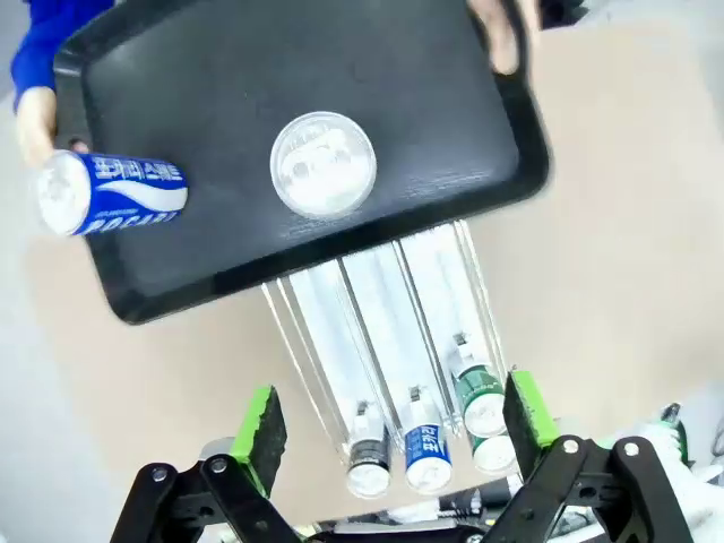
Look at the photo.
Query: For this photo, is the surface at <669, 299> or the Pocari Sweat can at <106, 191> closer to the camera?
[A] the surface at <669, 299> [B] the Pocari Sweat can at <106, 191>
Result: B
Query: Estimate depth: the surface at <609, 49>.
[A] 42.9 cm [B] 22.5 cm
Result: A
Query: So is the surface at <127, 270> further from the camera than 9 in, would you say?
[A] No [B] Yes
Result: B
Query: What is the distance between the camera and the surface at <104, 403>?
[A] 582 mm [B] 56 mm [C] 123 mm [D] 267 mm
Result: A
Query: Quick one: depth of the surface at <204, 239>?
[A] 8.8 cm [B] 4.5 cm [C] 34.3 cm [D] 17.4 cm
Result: C
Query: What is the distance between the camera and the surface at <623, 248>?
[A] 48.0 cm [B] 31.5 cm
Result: A
